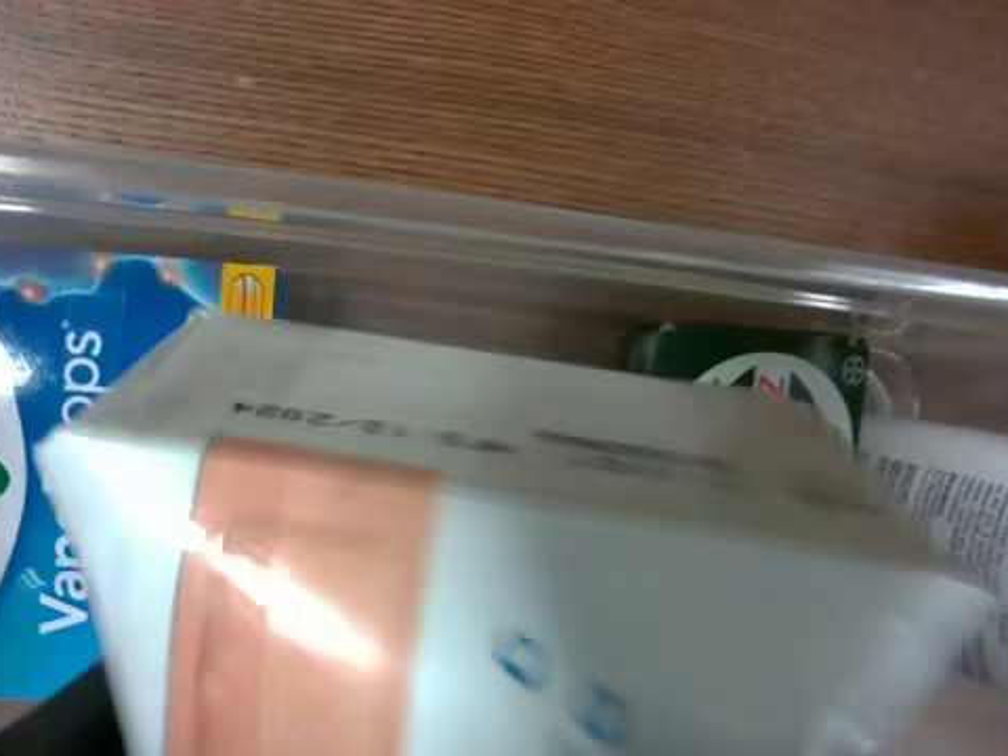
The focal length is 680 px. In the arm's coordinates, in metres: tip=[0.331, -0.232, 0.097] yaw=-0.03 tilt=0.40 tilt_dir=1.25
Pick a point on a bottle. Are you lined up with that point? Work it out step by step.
Bottle: at (996, 492)
Spot straight below the gripper: (379, 469)
Gap right in the picture ≈ 0.137 m
Gap up in the picture ≈ 0.005 m (measured in the arm's xy plane; from this camera angle, the point appears below the landing spot)
Picture right, in the arm's axes = (cos(yaw), sin(yaw)) = (cos(-0.03), sin(-0.03)) = (1.000, -0.030)
Picture up, in the arm's axes = (-sin(yaw), cos(yaw)) = (0.030, 1.000)
Move = gap right · picture right + gap up · picture up = 0.137 · (1.000, -0.030) + 0.005 · (0.030, 1.000) = (0.137, 0.001) m
Goal = tip + move = (0.331, -0.232) + (0.137, 0.001) = (0.468, -0.231) m
Distance to move = √(0.137² + 0.001²) = 0.137 m
Lined up (within 0.02 m)? 0.137 ≥ 0.02, so no
